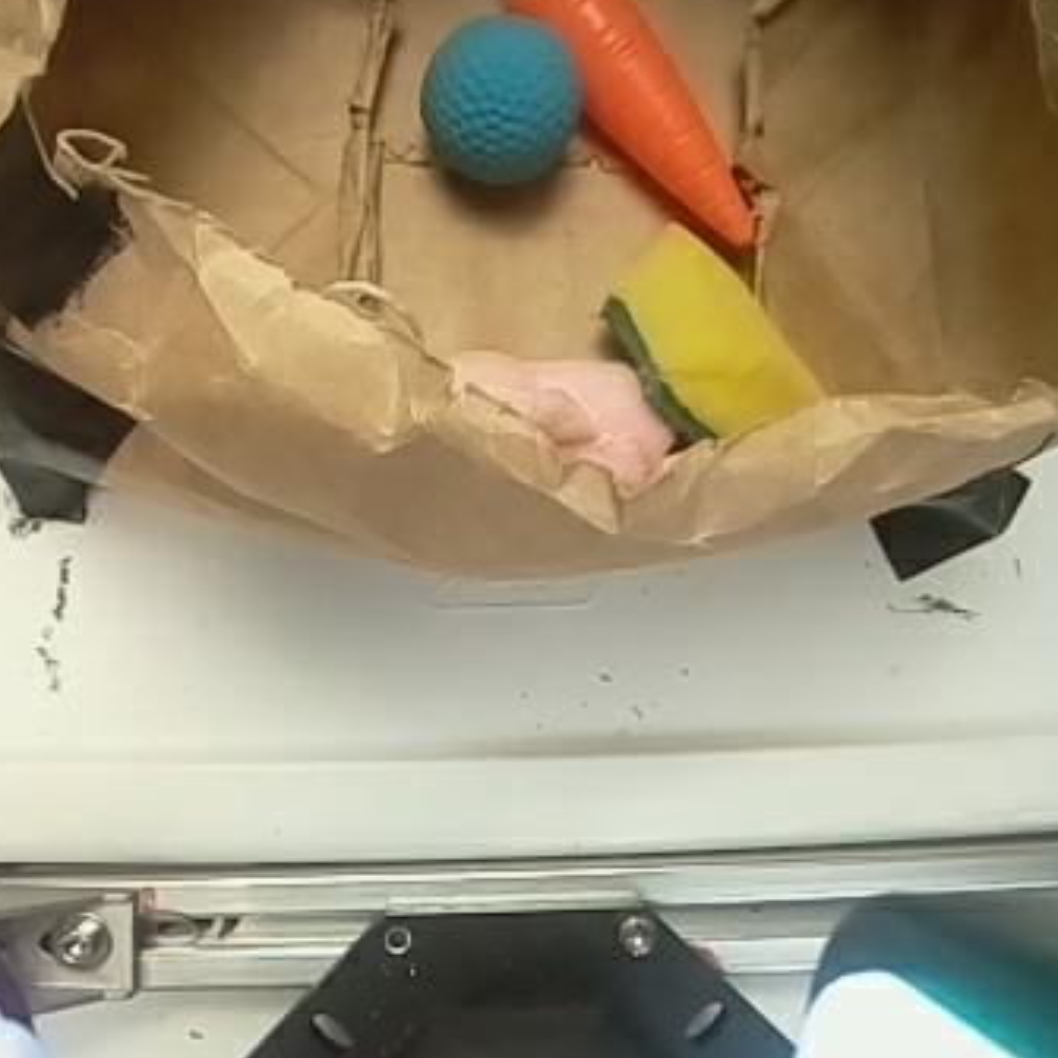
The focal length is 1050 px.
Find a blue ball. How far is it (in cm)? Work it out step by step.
Location: (503, 96)
Endpoints: (500, 17), (500, 184)
Span in the image = 184 - 17 = 167 px
Actual span ≈ 4.0 cm
Distance = focal length × actual span / span in the image = 1050 × 4.0 / 167 = 25.1 cm
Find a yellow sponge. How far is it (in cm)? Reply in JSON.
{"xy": [721, 371], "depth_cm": 24.0}
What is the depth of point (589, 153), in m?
0.287
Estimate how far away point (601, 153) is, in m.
0.287
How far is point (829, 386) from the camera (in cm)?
27.1
